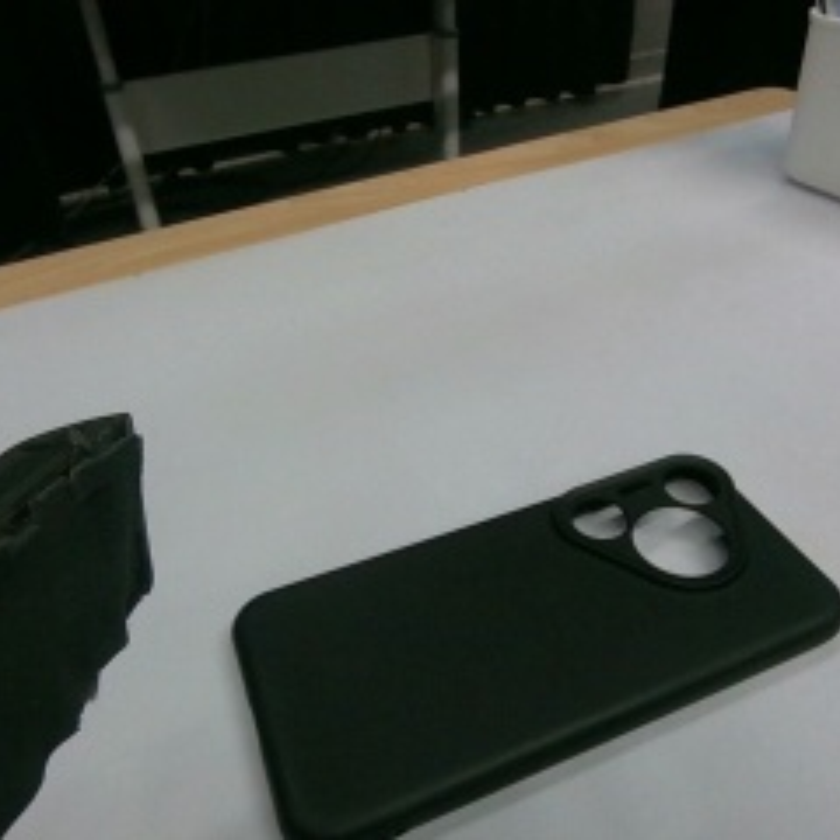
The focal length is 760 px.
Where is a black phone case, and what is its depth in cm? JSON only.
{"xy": [533, 638], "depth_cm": 20.6}
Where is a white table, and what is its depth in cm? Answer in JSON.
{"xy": [442, 369], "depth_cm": 32.4}
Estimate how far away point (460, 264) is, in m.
0.397
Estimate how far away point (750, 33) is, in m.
1.328
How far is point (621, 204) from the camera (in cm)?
45.2
